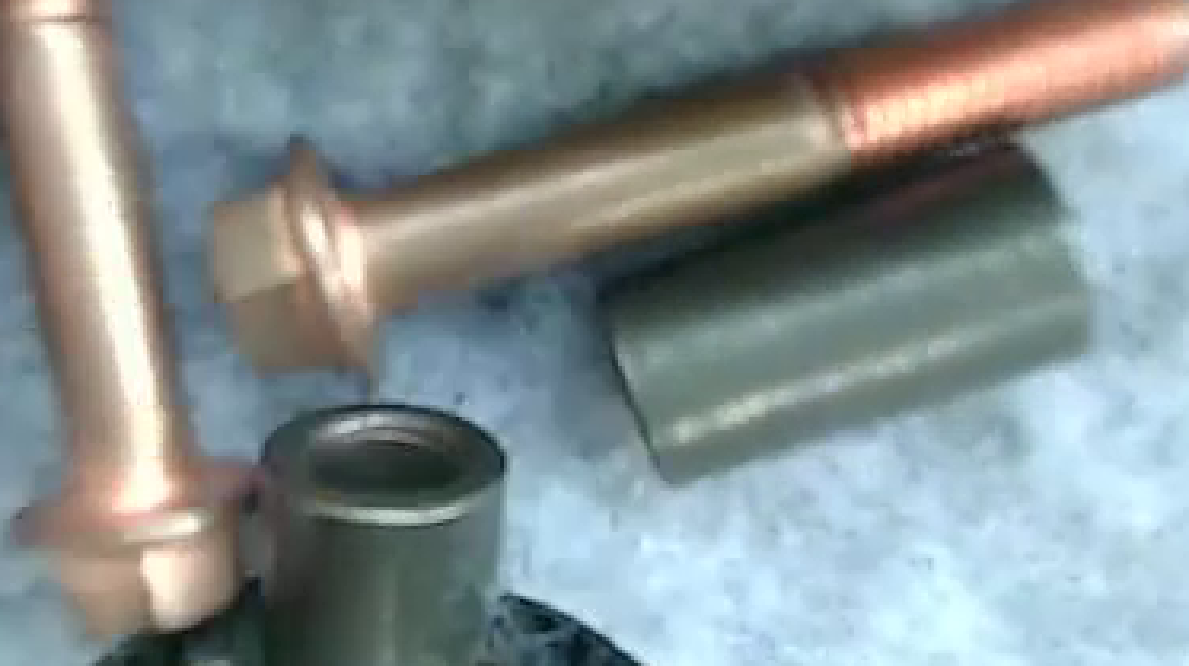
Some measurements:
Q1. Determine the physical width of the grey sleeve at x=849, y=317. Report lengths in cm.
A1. roughly 1.9 centimeters

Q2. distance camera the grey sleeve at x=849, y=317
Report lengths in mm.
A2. roughly 115 millimeters

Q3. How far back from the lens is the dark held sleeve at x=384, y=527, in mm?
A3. roughly 101 millimeters

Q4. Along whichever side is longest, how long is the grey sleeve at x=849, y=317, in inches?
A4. roughly 1.5 inches

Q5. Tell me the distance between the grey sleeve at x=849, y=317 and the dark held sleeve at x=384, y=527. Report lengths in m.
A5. roughly 0.042 meters

